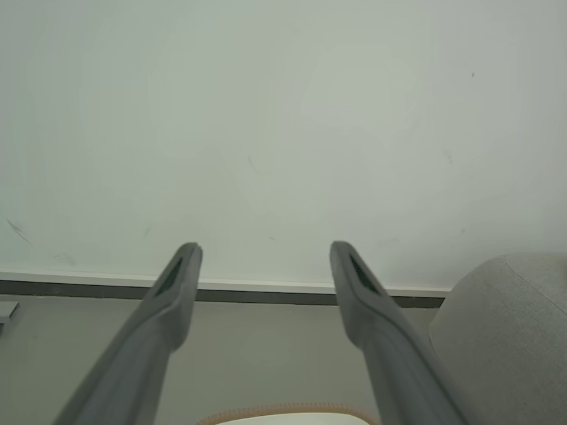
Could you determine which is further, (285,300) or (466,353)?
(285,300)

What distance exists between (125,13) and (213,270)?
0.534m

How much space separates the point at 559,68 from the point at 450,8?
286 mm

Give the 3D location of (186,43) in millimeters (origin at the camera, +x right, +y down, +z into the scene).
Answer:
(-162, -285, 535)

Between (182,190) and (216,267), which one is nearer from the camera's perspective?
(182,190)

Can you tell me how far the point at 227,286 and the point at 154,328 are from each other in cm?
72.3

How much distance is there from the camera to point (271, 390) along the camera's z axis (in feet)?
2.018

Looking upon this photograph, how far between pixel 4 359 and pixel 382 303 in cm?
76.0

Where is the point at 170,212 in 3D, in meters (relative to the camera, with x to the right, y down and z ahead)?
(-0.239, 0.000, 0.665)

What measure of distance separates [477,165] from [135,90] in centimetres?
73.0

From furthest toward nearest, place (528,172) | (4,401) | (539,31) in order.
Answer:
(528,172)
(539,31)
(4,401)

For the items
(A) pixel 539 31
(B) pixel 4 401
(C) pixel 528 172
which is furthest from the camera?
(C) pixel 528 172

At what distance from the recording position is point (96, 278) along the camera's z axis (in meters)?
0.692

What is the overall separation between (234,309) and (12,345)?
47.0 centimetres

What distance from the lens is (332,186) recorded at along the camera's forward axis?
0.709 metres

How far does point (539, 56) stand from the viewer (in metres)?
0.657

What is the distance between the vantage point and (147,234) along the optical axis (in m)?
0.679

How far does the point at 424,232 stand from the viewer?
815 millimetres

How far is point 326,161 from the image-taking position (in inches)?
26.78

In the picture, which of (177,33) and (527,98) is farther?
(527,98)

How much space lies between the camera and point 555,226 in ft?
2.894

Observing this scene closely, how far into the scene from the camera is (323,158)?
0.676 meters

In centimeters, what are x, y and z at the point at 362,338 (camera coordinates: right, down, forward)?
(2.0, 3.2, 8.1)
